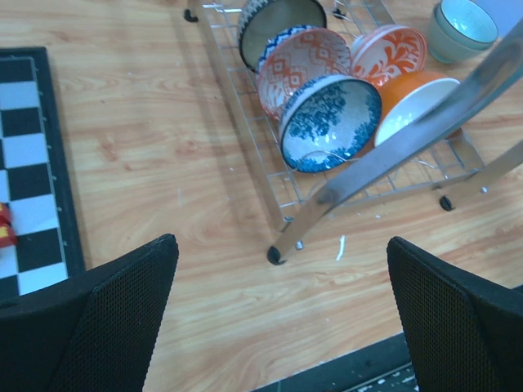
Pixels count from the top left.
What is the depth value of the blue-and-white patterned bowl at (333, 112)? (Unit: cm)
About 41.2 centimeters
Figure out the distance from the fingertips to the red patterned bowl at (310, 56). (Unit: cm)
About 30.3 centimeters
The blue-and-white patterned bowl at (333, 112), relative to the gripper: left side or right side?
Right
